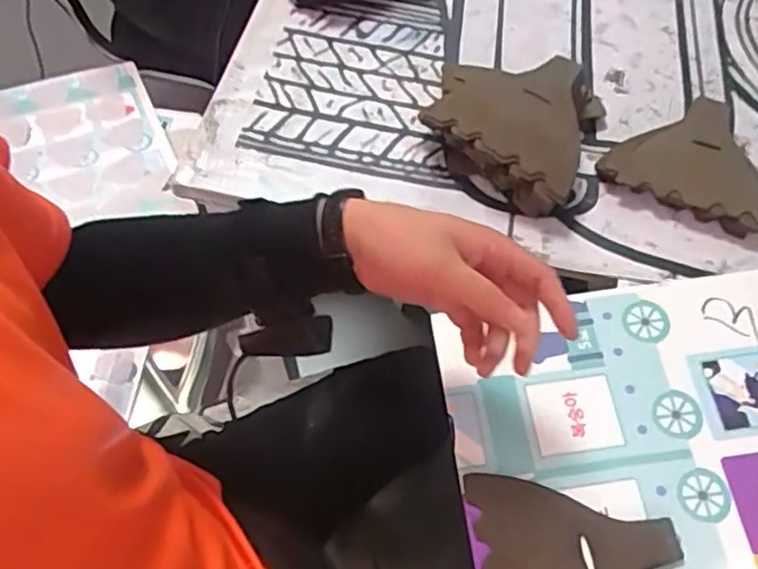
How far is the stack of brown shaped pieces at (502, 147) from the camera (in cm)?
66.2
